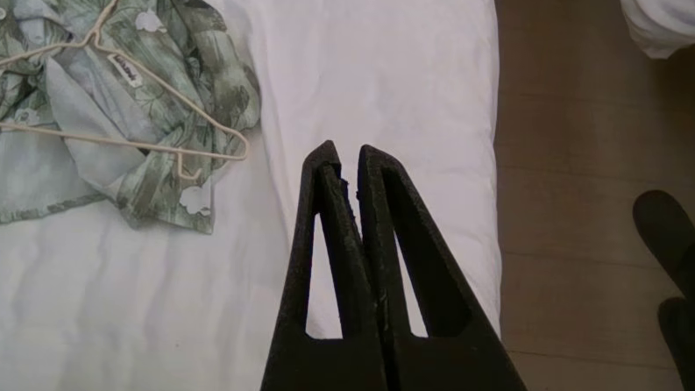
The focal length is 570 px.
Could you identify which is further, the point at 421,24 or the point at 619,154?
the point at 619,154

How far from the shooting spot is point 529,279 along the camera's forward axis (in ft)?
3.834

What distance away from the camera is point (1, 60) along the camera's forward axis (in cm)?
56.8

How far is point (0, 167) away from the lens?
0.540m

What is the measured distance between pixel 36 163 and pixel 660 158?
49.67 inches

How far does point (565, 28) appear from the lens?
4.738 ft

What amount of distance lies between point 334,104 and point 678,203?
0.978 metres

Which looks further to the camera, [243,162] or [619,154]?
[619,154]

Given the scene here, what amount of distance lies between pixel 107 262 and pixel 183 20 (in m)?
0.260

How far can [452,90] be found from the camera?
2.033 ft

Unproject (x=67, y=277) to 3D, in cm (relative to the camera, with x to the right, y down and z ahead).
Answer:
(-25.7, 7.5, 49.9)

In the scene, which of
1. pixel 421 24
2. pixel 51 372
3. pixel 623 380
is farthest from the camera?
pixel 623 380

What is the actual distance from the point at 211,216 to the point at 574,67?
45.11 inches

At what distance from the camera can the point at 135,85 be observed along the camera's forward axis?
54.8 centimetres

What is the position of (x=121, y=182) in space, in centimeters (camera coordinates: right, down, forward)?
(-21.1, -1.2, 50.8)

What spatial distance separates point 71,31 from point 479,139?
45.0 centimetres

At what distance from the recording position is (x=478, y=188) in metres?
0.579

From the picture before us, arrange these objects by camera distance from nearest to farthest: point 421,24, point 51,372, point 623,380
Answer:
point 51,372 < point 421,24 < point 623,380

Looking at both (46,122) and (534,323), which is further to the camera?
(534,323)

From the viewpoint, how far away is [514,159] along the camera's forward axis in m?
1.278

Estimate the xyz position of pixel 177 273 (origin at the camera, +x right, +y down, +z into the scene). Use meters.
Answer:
(-0.157, 0.072, 0.507)

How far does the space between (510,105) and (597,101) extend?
0.209 meters

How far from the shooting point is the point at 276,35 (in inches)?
24.72
